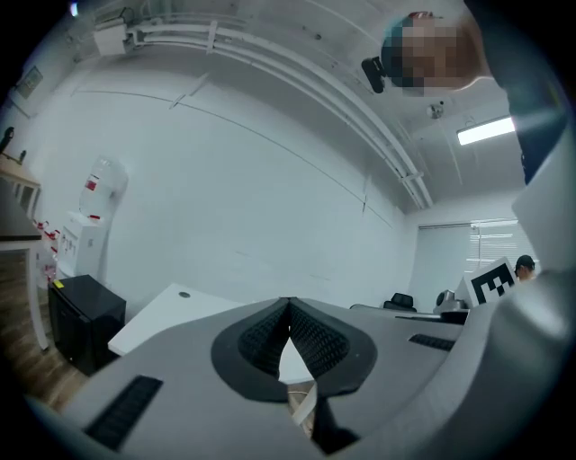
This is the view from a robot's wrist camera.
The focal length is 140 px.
Q: The spot at [247, 179] is how far from the camera?
(a) 1.083 m (b) 1.906 m
A: a
Q: farther from camera: the spot at [218, 173] or the spot at [383, 233]?
(a) the spot at [383, 233] (b) the spot at [218, 173]
A: a
Q: does the camera sit more than 3 m from the spot at [386, 265]
(a) Yes (b) No
A: b
Q: depth from camera for the spot at [351, 123]
(a) 1.196 m (b) 0.671 m (c) 0.211 m (d) 0.376 m
A: a
Q: what depth is the spot at [242, 129] at
(a) 0.259 m (b) 1.078 m (c) 0.529 m
A: b
Q: Report the depth value at the spot at [312, 267].
(a) 1.296 m (b) 0.665 m
A: a
Q: Between the spot at [383, 233] and the spot at [386, 265], what's the distance?
(a) 0.333 m (b) 0.528 m (c) 0.839 m
A: b
